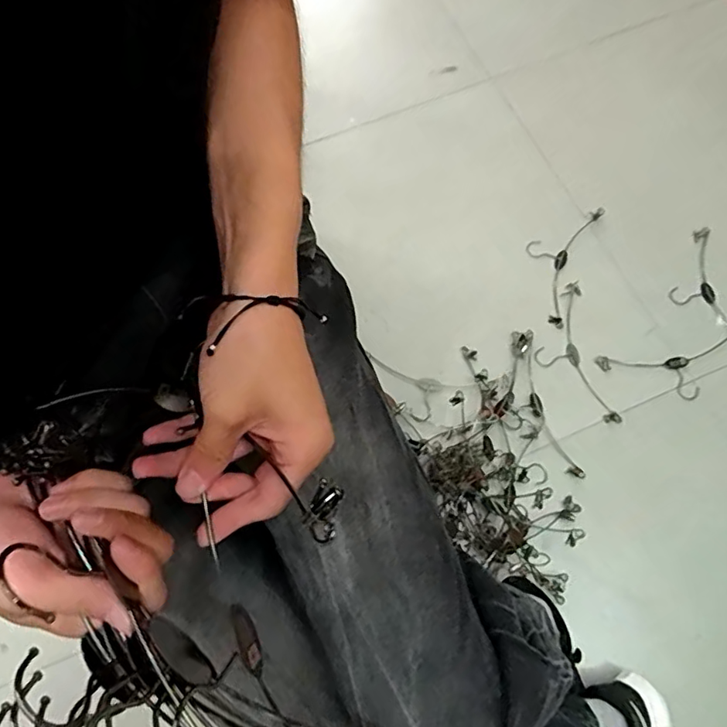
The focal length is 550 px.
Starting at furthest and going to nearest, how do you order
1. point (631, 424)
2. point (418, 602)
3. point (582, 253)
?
point (582, 253)
point (631, 424)
point (418, 602)

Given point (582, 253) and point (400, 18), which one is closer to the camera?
point (582, 253)

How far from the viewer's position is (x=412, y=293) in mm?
1011

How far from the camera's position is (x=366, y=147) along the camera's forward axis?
108.0cm

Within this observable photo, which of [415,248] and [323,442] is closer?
[323,442]

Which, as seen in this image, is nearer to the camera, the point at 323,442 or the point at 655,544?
the point at 323,442

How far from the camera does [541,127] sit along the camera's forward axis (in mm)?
1166

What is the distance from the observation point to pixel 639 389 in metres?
0.976

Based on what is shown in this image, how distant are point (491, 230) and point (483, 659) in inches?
33.79

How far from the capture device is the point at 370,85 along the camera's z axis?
1149 mm

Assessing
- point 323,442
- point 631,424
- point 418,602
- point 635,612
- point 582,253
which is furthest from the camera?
point 582,253

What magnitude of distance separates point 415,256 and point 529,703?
0.790 metres

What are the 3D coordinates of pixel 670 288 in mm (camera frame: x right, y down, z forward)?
(591, -143, 1060)

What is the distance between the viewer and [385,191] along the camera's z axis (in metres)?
1.057

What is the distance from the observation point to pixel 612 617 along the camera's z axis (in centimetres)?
84.6

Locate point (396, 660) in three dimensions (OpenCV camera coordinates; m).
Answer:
(0.021, 0.193, 0.350)

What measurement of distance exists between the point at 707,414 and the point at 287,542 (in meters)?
0.902

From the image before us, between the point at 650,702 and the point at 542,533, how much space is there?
25.9 cm

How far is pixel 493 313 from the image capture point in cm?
101.9

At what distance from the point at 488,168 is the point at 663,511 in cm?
71.3

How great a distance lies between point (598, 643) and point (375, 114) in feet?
3.428

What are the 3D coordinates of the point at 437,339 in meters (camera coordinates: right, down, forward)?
(0.133, -0.042, 0.990)

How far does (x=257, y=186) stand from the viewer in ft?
1.062
